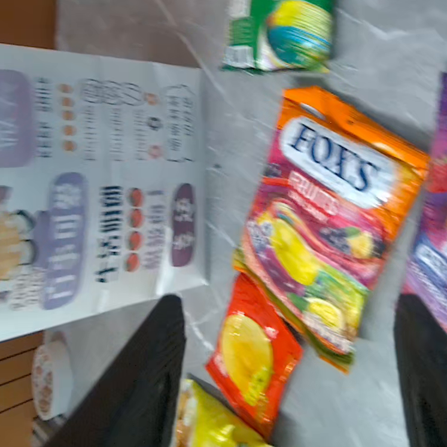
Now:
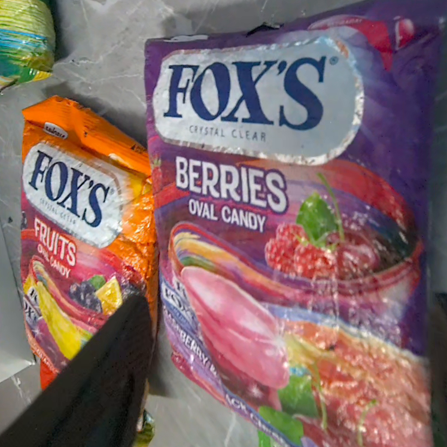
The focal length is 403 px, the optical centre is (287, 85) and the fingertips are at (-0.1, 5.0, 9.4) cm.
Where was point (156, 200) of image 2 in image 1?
[434, 186]
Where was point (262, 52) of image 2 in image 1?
out of view
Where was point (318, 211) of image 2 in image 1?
out of view
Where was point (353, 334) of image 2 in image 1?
out of view
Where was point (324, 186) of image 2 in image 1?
out of view
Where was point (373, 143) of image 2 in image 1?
out of view
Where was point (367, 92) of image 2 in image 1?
out of view
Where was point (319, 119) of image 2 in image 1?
out of view
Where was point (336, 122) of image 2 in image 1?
out of view
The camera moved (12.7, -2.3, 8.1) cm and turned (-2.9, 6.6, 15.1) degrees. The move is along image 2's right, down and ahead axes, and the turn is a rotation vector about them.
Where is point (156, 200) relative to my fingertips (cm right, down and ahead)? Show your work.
In image 1: (434, 186)
Lens distortion: small
With the camera's turn undone = (434, 186) rotated by (2.9, -6.6, -15.1) degrees = (400, 128)
Disparity in x = 400 - 156 = 244 px
Pixels from centre = 400 - 287 = 113 px
Depth = (focal length × move right - pixels from centre × move ahead) / disparity = (403 × 12.7 - 113 × 8.1) / 244 = (5118.1 - 915.3) / 244 = 4202.8 / 244 = 17.2 cm
Right of the camera ≈ -5.6 cm
Down from the camera ≈ 4.6 cm
From the fingertips = (right, down, depth) - fingertips = (-5.6, 4.6, 17.2) - (-0.1, 5.0, 9.4) = (-5.5, -0.4, 7.8) cm
Between the fingers? no
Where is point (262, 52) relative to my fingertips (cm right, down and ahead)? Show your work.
In image 1: out of view, so can't triangulate
Estimated depth ≈ 12.9 cm
Right of the camera = (x - centre x) × depth / focal length = (262 - 287) × 12.9 / 403 = -0.8 cm
Down from the camera = (y - centre y) × depth / focal length = (52 - 85) × 12.9 / 403 = -1.1 cm
From the fingertips = (right, down, depth) - fingertips = (-0.8, -1.1, 12.9) - (-0.1, 5.0, 9.4) = (-0.7, -6.1, 3.5) cm
Between the fingers? no
